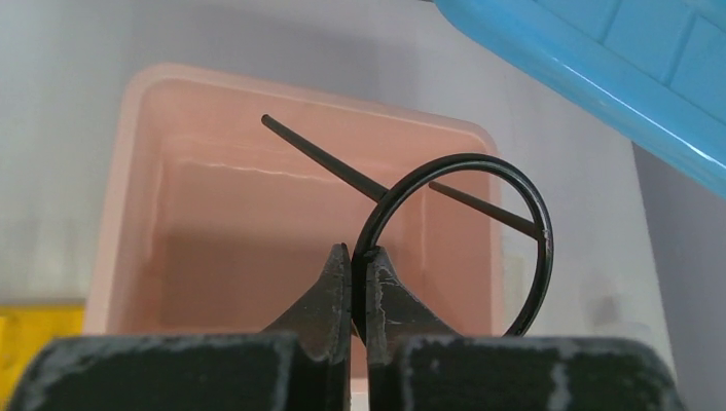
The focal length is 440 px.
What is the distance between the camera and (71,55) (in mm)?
407

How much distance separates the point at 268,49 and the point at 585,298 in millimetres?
498

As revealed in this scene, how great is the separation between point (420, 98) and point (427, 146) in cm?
17.1

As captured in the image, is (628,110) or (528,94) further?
(528,94)

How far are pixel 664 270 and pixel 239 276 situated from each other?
593 mm

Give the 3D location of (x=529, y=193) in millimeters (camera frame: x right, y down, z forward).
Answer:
(57, -4, 151)

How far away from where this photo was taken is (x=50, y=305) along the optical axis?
0.37 m

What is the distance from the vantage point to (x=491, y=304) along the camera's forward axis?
351mm

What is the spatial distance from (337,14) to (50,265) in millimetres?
390

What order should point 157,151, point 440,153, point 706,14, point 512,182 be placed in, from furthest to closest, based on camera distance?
point 440,153
point 157,151
point 706,14
point 512,182

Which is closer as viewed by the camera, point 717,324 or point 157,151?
point 157,151

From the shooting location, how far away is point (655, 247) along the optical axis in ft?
2.09

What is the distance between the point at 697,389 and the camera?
61.6cm

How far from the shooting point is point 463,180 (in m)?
0.39

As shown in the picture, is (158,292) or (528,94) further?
(528,94)

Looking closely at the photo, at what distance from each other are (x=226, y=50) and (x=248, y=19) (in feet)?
0.15

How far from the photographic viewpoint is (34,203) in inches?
14.77

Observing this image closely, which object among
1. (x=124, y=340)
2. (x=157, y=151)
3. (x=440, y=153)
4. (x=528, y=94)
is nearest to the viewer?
(x=124, y=340)

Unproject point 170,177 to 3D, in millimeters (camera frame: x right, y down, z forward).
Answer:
(-179, -26, 409)

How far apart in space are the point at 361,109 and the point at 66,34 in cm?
29.7

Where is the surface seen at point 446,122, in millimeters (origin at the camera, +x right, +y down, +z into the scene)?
(69, -69, 365)

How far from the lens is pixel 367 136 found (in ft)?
1.25

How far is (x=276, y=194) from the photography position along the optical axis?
449 millimetres
